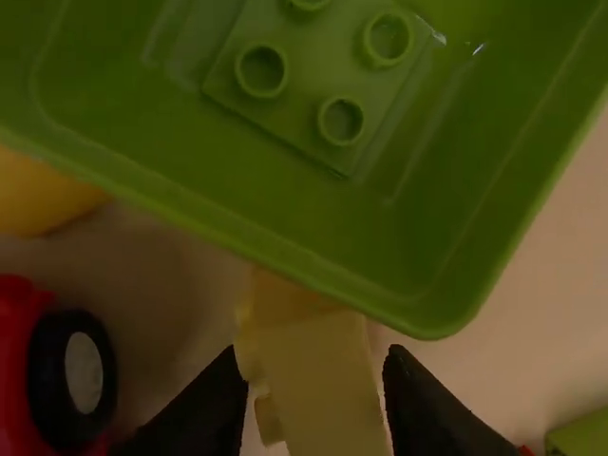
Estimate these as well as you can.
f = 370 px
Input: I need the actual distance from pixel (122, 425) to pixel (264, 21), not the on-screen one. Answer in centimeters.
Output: About 10.2 centimeters
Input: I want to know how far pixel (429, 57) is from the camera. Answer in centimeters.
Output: About 7.0 centimeters
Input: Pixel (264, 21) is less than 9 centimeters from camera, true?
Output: Yes
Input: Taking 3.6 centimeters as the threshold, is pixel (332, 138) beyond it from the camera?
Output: Yes
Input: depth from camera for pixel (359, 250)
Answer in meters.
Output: About 0.062 meters
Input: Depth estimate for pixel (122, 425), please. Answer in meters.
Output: About 0.096 meters
